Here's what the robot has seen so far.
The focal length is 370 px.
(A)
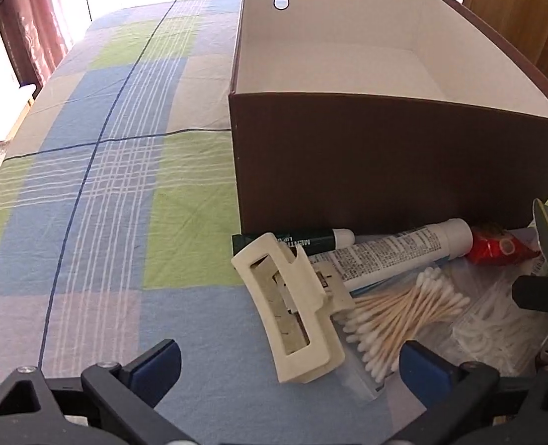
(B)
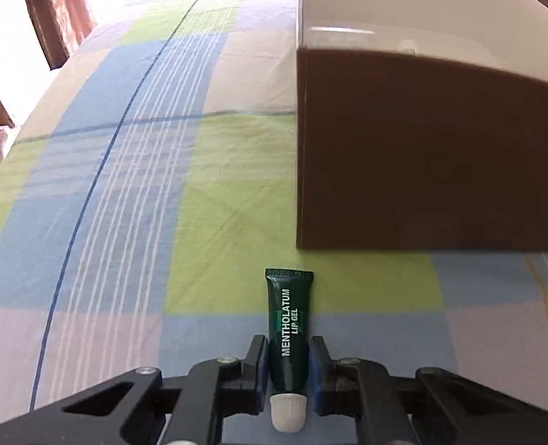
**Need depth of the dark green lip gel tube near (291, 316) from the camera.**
0.152m

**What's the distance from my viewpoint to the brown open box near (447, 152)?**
0.137m

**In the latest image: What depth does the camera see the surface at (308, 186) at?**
0.158m

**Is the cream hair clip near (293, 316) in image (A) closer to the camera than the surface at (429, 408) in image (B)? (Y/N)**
N

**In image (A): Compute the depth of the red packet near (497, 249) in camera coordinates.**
0.214m

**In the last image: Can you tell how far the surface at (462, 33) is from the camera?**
0.386m

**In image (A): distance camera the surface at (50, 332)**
0.210m

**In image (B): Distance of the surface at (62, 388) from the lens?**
0.153m

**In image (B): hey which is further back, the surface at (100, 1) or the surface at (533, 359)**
the surface at (100, 1)

